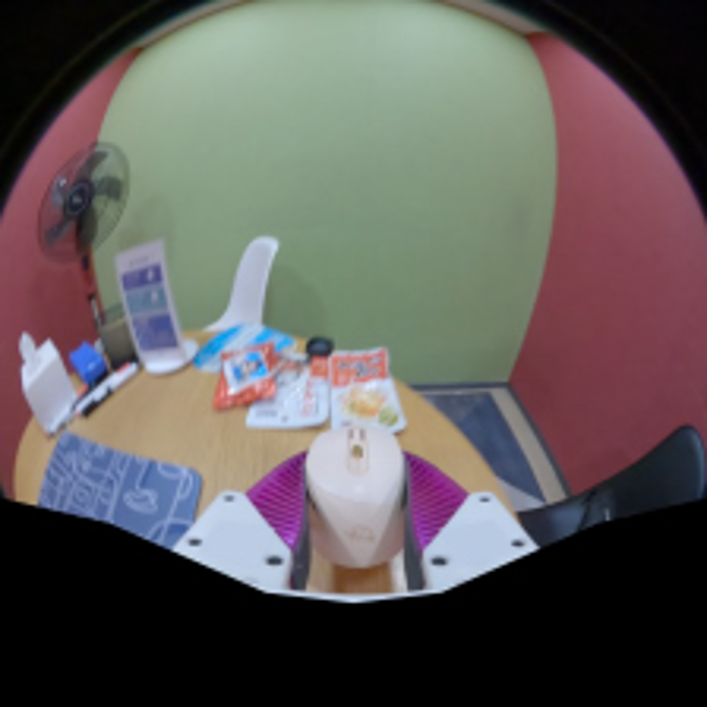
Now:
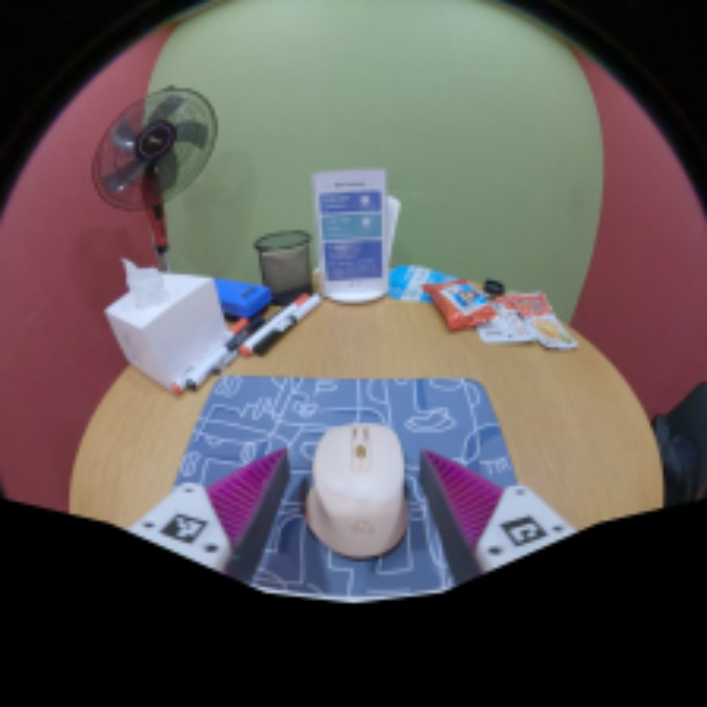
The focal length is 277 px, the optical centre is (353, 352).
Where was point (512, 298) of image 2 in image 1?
[334, 360]
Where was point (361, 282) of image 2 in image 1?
[164, 352]
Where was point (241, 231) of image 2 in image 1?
hidden
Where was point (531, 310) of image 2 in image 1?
[352, 377]
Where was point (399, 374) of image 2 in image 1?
[144, 451]
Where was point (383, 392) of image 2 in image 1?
[124, 466]
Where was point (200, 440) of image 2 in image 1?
[48, 470]
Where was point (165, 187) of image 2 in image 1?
[91, 239]
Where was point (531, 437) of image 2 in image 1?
hidden
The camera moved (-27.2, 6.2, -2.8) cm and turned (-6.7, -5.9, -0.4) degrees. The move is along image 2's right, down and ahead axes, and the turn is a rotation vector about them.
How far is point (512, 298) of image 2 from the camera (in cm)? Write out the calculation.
Match in image 1: (334, 360)
Lens distortion: too large to triangulate
Depth by eye ≈ 43.1 cm
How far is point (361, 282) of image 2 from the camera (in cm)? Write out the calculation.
Match in image 1: (164, 352)
Lens distortion: too large to triangulate
Depth by eye ≈ 41.6 cm
